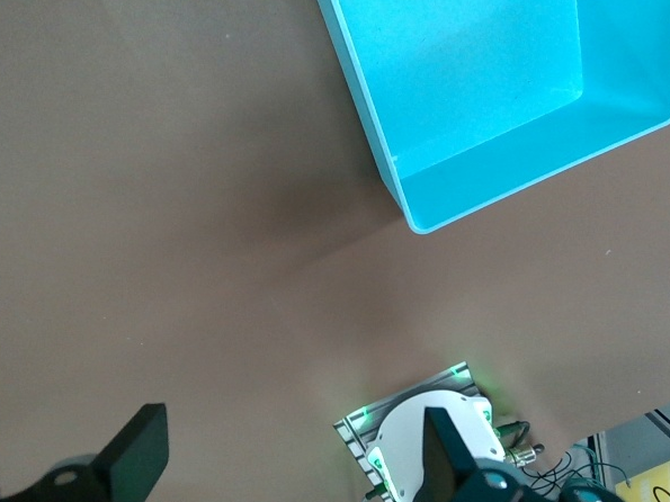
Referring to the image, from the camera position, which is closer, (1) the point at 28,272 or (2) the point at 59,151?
(2) the point at 59,151

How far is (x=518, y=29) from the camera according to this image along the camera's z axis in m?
0.400

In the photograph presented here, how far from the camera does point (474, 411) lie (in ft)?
1.853

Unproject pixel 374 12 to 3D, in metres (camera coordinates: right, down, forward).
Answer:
(0.033, -0.201, 0.371)

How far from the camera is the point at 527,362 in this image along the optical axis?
23.59 inches

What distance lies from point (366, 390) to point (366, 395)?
11mm

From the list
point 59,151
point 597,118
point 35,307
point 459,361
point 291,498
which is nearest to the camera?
point 59,151

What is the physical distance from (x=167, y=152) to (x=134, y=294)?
153 millimetres

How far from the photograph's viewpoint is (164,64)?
1.174 feet

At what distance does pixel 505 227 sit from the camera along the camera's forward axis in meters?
0.493

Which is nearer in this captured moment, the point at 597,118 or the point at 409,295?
the point at 597,118

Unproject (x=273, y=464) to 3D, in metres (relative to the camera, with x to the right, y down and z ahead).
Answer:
(-0.086, 0.295, 0.592)

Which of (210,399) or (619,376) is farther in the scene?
(619,376)

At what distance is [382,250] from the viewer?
1.560 ft

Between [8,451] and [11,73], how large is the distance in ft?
1.406

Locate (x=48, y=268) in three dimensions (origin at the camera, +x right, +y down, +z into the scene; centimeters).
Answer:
(-27.6, 1.7, 41.2)

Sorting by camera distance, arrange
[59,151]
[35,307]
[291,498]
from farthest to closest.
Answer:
[291,498] → [35,307] → [59,151]

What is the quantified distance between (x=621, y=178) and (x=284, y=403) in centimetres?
47.8

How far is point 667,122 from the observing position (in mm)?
357

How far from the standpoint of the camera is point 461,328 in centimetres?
54.7

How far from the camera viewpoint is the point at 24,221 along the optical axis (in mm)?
389

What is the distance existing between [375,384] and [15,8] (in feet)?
1.696

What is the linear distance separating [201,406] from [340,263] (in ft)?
0.819
